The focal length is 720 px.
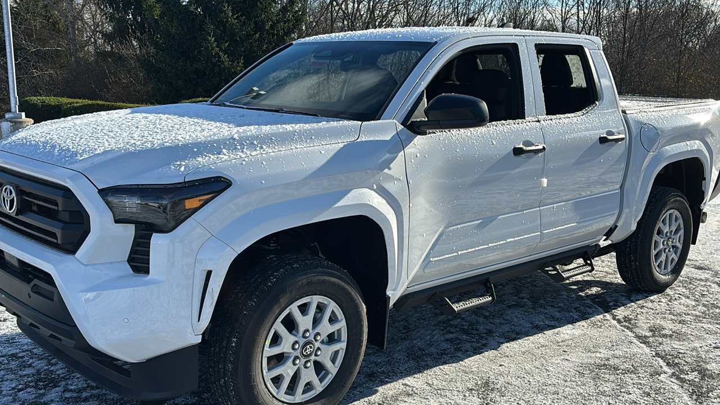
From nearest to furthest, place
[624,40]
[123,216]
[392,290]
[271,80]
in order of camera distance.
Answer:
[123,216], [392,290], [271,80], [624,40]

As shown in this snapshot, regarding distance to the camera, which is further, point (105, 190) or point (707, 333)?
point (707, 333)

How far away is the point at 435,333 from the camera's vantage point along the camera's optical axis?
4899mm

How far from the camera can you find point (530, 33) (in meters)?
4.78

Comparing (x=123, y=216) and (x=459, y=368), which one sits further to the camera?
(x=459, y=368)

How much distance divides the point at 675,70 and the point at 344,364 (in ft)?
71.4

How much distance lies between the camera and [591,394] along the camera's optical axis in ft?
13.1

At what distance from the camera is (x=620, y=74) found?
2247cm

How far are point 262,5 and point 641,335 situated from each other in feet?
56.8

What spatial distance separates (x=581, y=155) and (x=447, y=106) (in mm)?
1439

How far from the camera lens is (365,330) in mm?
3670

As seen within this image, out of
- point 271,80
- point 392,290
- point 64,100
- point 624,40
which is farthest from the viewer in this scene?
point 624,40

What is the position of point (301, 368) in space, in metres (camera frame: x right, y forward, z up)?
(-0.28, 3.45, -0.80)

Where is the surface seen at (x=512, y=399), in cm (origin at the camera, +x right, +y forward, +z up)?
(83, 390, -107)

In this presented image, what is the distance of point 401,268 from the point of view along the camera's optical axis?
3.76m

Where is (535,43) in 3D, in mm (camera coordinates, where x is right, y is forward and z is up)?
(1145, 4728, 1036)

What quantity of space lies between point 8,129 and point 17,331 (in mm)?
13464

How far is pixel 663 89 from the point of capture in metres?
22.4

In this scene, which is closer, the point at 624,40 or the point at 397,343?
the point at 397,343

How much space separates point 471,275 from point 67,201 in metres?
2.35

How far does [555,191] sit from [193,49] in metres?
17.5

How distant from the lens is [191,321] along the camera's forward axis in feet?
9.88

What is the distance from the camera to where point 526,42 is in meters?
4.64
